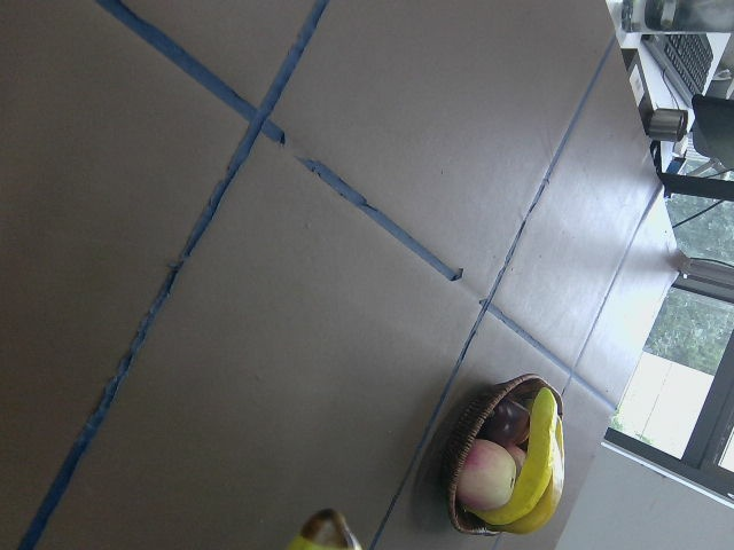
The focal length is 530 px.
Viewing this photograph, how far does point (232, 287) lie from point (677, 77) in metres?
1.16

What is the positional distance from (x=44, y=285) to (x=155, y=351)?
0.08 meters

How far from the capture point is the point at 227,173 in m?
0.34

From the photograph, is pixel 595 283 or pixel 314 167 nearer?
pixel 314 167

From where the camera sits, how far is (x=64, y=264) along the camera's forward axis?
0.29 meters

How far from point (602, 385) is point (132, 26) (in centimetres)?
108.7

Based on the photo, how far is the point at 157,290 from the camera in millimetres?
333

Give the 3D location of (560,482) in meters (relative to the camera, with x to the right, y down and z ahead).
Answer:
(0.257, 0.274, 0.711)

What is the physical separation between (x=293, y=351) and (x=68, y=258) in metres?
0.19

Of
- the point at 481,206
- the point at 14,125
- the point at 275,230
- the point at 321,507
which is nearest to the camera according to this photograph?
the point at 14,125

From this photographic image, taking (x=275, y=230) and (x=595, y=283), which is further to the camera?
(x=595, y=283)

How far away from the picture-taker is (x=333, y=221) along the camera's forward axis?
0.42m

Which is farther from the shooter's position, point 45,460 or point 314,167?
point 314,167

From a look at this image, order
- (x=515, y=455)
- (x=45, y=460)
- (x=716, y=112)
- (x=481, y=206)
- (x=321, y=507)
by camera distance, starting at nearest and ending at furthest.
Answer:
(x=45, y=460) < (x=321, y=507) < (x=481, y=206) < (x=515, y=455) < (x=716, y=112)

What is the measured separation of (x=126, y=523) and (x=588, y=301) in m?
0.78

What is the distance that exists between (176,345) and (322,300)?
128mm

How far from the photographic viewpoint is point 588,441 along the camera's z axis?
1156 millimetres

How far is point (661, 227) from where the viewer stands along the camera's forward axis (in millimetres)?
1092

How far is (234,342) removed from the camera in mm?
387

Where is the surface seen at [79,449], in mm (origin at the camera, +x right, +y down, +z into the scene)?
(-176, 105, 325)

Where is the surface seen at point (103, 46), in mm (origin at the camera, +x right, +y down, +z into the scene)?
(-136, -119, 274)

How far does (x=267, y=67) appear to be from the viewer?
345mm

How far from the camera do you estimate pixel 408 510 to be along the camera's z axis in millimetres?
647
